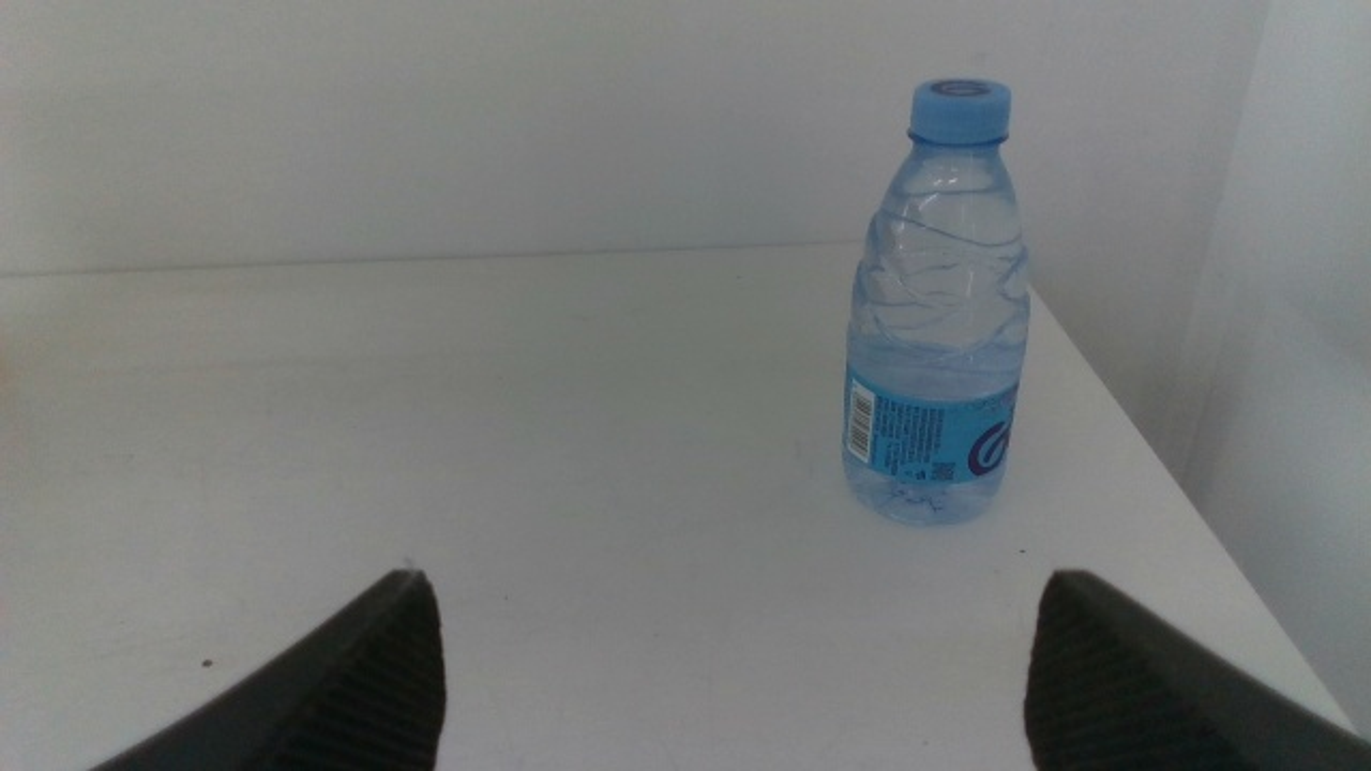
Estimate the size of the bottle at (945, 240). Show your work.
Actual size: about 17.0 cm
Edge pixels: (920, 524), (960, 80)
Size in pixels = sqrt((960 - 920)^2 + (524 - 80)^2) = 446 px
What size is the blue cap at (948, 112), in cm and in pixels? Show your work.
Actual size: about 2.9 cm
Edge pixels: (913, 112), (1007, 112)
Size in pixels = 1007 - 913 = 94 px
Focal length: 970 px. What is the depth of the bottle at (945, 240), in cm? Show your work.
Distance from the camera = focal length * actual size / size in pixels = 970 * 17.0 / 446 = 37.0 cm
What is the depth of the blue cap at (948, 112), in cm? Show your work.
Distance from the camera = focal length * actual size / size in pixels = 970 * 2.9 / 94 = 29.9 cm
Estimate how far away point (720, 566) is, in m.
0.38
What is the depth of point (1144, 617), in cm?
10.2
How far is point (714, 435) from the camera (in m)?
0.46
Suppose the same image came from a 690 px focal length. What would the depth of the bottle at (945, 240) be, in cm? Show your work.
Distance from the camera = focal length * actual size / size in pixels = 690 * 17.0 / 446 = 26.3 cm
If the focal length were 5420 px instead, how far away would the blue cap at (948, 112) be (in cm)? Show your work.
Distance from the camera = focal length * actual size / size in pixels = 5420 * 2.9 / 94 = 167.2 cm
